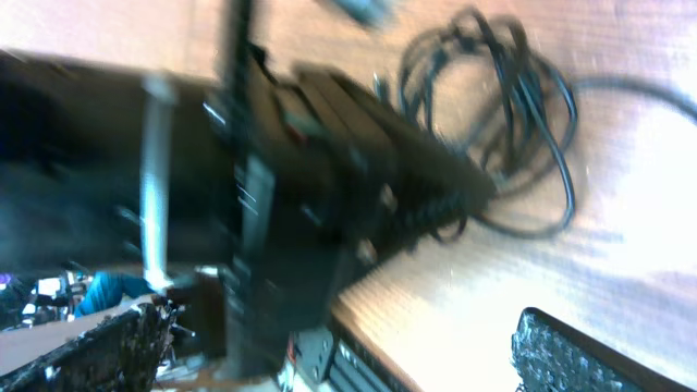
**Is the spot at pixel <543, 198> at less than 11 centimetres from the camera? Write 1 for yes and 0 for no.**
0

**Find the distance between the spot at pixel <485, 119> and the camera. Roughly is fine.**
Roughly 28 centimetres.

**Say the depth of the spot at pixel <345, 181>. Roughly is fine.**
Roughly 7 centimetres.

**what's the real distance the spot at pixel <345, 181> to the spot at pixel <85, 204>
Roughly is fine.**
Roughly 6 centimetres.

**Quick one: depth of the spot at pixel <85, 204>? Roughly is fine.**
Roughly 7 centimetres.

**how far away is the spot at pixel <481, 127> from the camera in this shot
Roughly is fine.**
Roughly 28 centimetres.

